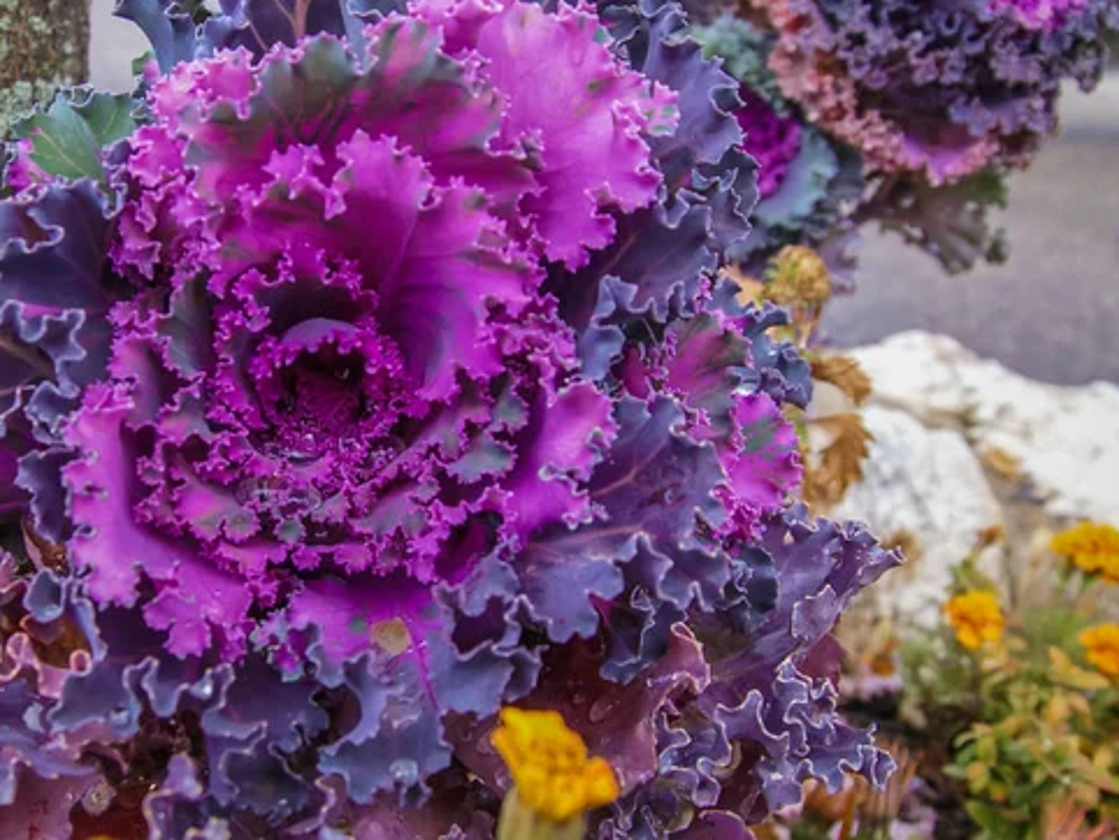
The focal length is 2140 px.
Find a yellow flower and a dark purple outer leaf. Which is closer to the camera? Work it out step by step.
Yellow flower: pixel (551, 764), depth: about 57.5 cm
Dark purple outer leaf: pixel (5, 307), depth: about 65.1 cm
Comparison: 57.5 < 65.1
Closer: yellow flower
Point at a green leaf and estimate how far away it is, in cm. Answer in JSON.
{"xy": [77, 131], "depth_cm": 71.6}
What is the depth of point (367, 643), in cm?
66.4
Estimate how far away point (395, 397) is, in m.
0.689
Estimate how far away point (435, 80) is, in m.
0.655
